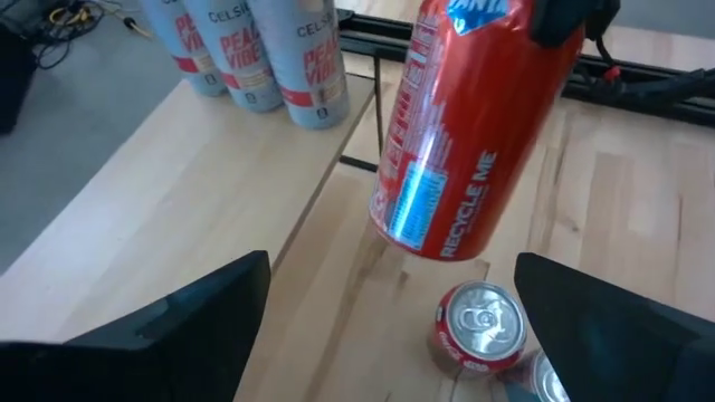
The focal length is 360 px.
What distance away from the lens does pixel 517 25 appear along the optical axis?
0.389ft

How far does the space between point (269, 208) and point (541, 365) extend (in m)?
0.219

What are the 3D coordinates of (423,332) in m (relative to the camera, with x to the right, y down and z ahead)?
(0.064, 0.130, 0.368)

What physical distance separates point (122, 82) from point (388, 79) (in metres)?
1.958

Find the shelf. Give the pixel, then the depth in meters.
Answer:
(201, 168), 0.313 meters

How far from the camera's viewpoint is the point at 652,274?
375mm

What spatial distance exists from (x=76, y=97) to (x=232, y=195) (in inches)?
86.55

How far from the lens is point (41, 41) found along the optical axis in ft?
6.959

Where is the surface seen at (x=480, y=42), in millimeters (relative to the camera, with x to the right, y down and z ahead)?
(41, -56, 124)

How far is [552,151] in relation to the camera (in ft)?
1.522

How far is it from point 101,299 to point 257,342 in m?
0.161

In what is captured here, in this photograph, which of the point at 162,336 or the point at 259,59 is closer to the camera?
the point at 162,336

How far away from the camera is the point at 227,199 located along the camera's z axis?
0.294 meters

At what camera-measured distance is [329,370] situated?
357 millimetres

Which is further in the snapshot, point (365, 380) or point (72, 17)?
point (72, 17)

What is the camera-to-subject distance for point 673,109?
46.1 centimetres

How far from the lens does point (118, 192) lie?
0.307 meters

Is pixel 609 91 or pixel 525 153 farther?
pixel 609 91
